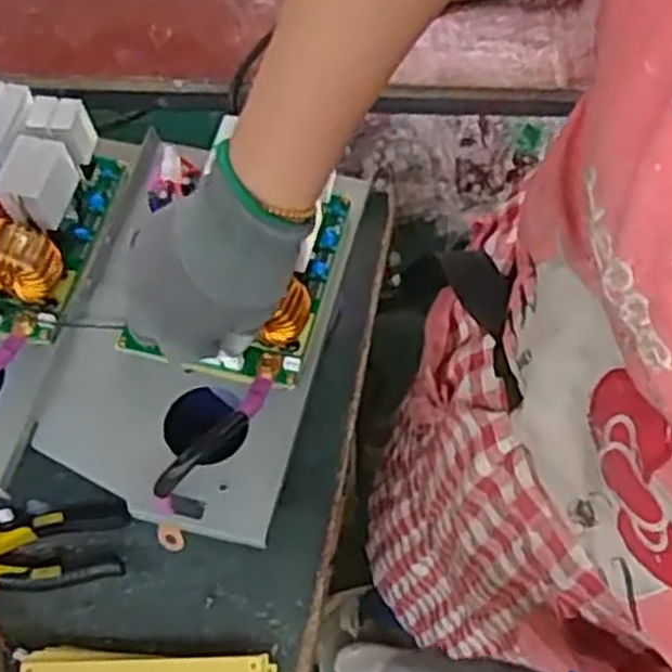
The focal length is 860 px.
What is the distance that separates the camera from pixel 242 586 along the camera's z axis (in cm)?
58.3

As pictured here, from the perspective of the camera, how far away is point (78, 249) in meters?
0.604

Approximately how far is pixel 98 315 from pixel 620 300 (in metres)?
0.419

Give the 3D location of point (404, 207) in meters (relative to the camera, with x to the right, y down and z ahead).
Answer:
(0.088, -0.161, 1.112)

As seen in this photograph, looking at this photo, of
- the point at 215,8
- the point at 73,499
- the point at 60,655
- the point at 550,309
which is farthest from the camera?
the point at 215,8

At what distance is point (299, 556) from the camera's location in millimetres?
594

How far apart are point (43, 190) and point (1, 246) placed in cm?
4.4

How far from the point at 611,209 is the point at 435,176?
897mm

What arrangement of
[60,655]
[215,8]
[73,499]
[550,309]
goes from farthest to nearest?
[215,8] → [73,499] → [60,655] → [550,309]

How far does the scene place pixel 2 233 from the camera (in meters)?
0.551

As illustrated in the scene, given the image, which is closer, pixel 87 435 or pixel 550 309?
pixel 550 309

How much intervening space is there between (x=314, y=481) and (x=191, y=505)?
12.5 centimetres

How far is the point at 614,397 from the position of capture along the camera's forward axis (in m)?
0.286

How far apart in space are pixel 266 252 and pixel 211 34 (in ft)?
1.181

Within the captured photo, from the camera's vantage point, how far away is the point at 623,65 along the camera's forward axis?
0.754ft

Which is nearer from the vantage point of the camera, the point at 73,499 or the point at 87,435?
the point at 87,435

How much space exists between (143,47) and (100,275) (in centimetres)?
23.0

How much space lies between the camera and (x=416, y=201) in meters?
1.116

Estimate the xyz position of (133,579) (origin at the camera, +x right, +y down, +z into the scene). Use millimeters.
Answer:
(-139, 169, 585)

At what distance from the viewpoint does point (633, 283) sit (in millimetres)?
237

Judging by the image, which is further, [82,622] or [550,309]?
[82,622]

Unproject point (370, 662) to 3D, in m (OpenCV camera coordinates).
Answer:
(0.015, 0.146, 0.373)

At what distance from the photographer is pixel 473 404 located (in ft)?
1.393
